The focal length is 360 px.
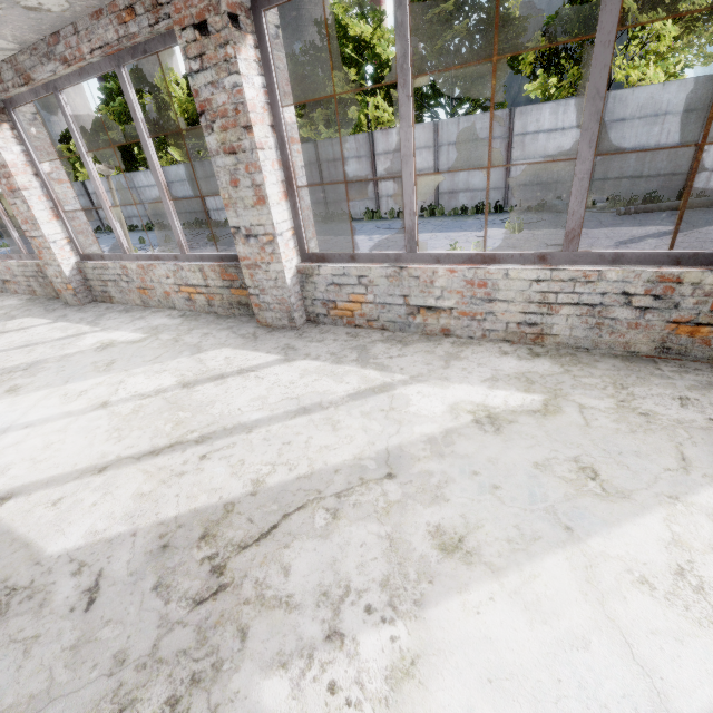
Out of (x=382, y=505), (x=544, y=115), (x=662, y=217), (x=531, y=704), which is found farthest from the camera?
(x=544, y=115)

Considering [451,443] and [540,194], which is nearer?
[451,443]

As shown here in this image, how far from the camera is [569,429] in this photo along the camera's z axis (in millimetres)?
2258

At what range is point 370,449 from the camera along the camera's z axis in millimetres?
2316

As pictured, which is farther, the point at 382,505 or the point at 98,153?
the point at 98,153

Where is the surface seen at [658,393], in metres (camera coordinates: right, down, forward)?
(2.07, 0.26, 2.44)

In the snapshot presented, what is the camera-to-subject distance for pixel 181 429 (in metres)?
2.75

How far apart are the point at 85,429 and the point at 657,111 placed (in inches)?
711

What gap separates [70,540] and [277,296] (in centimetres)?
272

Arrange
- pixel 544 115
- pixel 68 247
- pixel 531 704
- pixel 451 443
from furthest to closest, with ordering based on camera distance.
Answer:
1. pixel 544 115
2. pixel 68 247
3. pixel 451 443
4. pixel 531 704

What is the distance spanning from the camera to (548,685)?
1.23m

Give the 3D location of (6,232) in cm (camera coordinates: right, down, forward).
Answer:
(-3538, -1254, 3600)

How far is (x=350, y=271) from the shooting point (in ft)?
12.0

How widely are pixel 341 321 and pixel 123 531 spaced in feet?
8.86

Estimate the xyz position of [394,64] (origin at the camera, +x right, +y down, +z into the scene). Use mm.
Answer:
(1924, -14637, 17844)

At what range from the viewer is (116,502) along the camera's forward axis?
2.18 meters

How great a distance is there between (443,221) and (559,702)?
1592 cm

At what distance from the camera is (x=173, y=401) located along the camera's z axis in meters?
3.11

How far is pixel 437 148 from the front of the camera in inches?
617

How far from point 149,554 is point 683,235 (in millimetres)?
12988

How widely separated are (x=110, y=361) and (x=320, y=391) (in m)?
2.67

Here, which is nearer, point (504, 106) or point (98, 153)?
point (504, 106)

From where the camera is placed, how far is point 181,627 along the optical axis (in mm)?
1530
